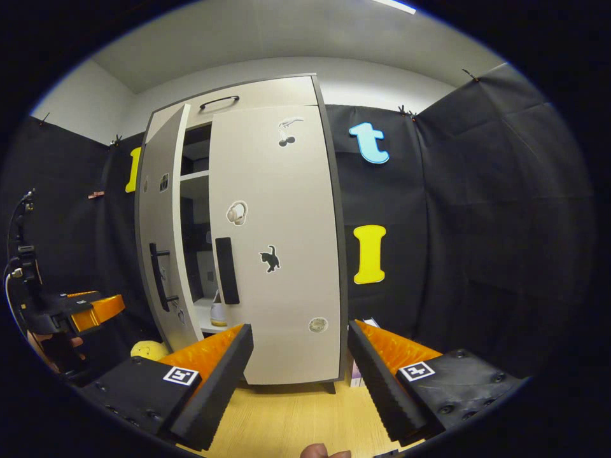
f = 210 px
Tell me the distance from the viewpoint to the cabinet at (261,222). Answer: 40.1 cm
